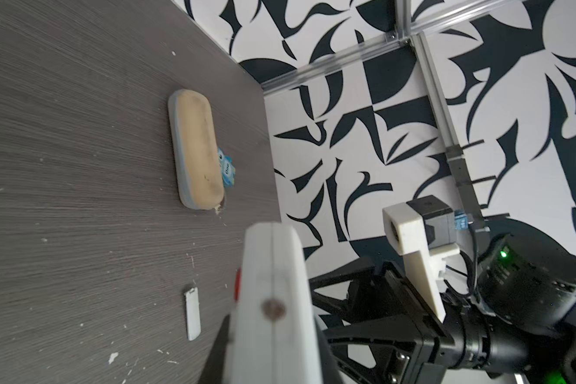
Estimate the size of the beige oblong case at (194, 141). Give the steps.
Actual span ≈ 17.5 cm
Edge pixels: (187, 90), (204, 209)
Apparent span = √((204 − 187)² + (209 − 90)²) = 120 px
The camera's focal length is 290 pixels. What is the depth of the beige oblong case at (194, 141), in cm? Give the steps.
Depth = focal length × actual span / apparent span = 290 × 17.5 / 120 = 42.3 cm
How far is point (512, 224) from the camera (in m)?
0.641
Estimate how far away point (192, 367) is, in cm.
39.4
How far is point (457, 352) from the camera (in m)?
0.245
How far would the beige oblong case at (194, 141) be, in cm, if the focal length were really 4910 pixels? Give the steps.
Depth = focal length × actual span / apparent span = 4910 × 17.5 / 120 = 716.0 cm
